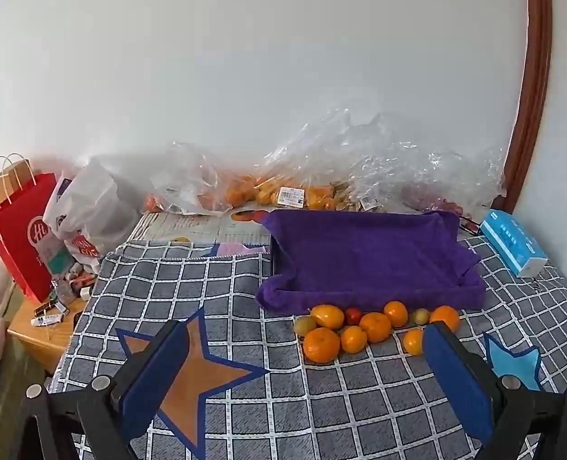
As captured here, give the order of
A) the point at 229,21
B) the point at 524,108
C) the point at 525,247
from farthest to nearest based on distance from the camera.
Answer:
the point at 524,108, the point at 229,21, the point at 525,247

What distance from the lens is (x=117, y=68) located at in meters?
0.49

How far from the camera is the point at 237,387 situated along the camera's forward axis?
0.844 feet

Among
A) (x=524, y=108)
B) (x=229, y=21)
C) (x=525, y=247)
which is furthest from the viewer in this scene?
(x=524, y=108)

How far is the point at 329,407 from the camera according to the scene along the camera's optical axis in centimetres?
23.9

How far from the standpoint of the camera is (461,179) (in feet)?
1.89

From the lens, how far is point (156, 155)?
61.3 centimetres

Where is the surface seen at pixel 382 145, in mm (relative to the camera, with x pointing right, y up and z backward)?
(205, 179, -545)

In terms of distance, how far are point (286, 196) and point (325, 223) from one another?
4.37 inches

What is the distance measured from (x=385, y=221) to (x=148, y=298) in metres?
0.43

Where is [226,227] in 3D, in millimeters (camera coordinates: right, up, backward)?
(-106, 5, -512)

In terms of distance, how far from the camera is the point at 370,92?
21.40 inches

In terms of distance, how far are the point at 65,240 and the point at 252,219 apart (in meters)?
0.50

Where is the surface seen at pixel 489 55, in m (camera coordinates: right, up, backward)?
(0.503, 0.456, -0.459)

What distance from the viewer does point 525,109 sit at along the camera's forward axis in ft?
1.62

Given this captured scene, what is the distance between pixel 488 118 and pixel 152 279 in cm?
84.2

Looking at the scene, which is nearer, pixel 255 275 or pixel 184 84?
pixel 255 275

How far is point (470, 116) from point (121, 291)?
828mm

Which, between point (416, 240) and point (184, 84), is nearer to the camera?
point (416, 240)

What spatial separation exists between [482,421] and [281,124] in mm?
609

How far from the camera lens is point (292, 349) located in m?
0.31

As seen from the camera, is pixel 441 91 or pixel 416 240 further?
pixel 441 91

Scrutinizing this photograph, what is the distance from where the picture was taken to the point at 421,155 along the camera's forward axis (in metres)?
0.44
